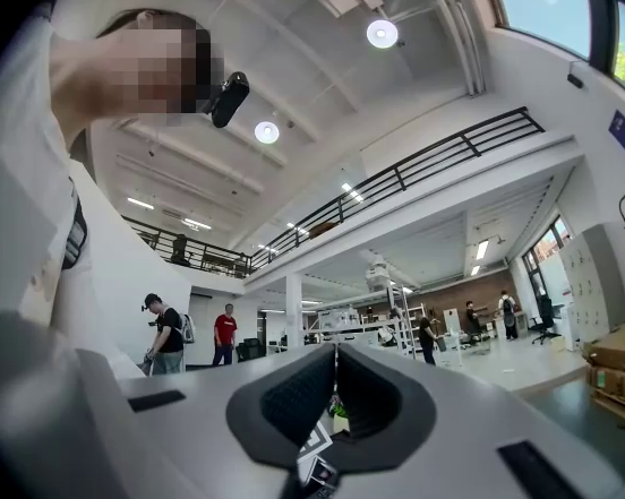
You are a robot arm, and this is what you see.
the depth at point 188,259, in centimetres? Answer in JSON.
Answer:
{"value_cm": 533.9}
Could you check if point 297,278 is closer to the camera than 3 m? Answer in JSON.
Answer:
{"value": false}
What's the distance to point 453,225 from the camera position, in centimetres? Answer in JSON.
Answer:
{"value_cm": 274.6}
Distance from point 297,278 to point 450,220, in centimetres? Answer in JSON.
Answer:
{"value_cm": 357.7}
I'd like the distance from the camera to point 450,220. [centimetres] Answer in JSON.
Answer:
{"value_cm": 259.2}
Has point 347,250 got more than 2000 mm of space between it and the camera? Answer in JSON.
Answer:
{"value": true}
